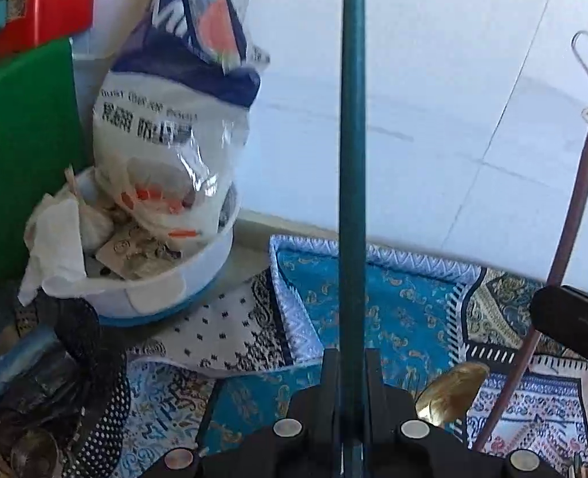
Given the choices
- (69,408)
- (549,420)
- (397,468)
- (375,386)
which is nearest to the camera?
(397,468)

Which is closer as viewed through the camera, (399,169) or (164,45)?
(164,45)

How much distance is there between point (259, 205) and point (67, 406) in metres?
0.275

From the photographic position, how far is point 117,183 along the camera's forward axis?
0.869ft

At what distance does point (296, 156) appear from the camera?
13.23 inches

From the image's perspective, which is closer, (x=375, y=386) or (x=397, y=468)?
(x=397, y=468)

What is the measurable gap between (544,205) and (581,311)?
0.259 metres

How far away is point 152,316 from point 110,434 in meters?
0.100

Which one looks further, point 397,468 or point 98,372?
point 98,372

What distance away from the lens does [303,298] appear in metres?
0.365

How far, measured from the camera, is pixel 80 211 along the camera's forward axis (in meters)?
0.286

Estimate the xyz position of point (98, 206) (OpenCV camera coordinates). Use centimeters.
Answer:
(-19.4, -3.5, 31.0)

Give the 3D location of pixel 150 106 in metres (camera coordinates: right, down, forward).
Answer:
(-0.101, -0.091, 0.218)

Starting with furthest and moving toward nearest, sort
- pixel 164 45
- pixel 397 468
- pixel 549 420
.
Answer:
pixel 549 420
pixel 164 45
pixel 397 468

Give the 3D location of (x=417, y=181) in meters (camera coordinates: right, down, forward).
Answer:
(0.115, -0.056, 0.317)

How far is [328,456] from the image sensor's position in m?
0.068

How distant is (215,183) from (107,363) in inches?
6.21

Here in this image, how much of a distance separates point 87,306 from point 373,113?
0.284m

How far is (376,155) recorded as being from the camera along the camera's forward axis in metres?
0.313

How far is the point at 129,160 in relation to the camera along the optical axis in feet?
0.790

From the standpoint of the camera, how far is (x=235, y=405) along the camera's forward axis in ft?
0.890

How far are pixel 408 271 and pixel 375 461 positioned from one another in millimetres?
315

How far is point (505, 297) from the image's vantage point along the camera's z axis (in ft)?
1.140
